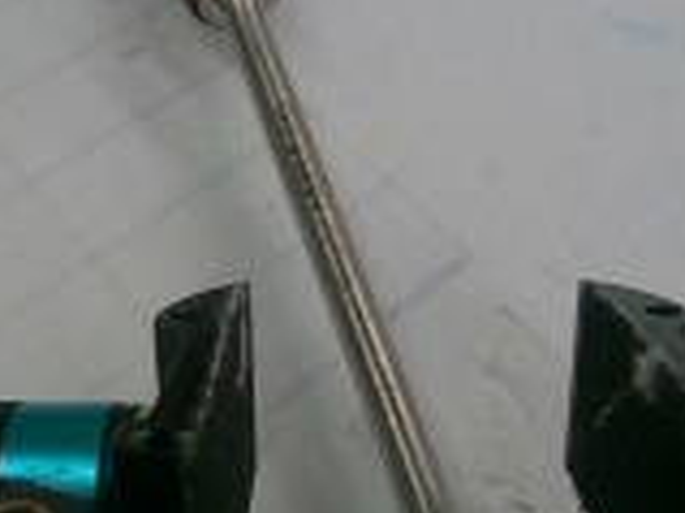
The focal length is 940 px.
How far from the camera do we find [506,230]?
159mm

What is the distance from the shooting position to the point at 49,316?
0.145 metres

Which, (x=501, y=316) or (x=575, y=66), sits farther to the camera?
(x=575, y=66)

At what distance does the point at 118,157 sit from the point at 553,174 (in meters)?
0.076

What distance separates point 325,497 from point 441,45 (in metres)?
0.092

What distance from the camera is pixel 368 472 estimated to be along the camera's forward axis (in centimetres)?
13.5

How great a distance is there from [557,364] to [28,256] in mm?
86

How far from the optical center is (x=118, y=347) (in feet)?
0.470

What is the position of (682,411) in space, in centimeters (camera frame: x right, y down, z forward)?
(2.8, 1.3, 7.7)

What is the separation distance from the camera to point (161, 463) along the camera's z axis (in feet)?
0.224

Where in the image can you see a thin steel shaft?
(333, 243)

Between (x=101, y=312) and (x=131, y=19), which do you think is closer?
(x=101, y=312)

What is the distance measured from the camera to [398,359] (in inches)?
5.68

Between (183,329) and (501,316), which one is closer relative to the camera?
(183,329)

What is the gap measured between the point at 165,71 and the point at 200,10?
1.7 centimetres

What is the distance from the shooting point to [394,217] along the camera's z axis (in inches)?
6.26

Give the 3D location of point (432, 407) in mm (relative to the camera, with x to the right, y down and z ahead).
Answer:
(14, 23, 141)

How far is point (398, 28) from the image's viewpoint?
0.600ft
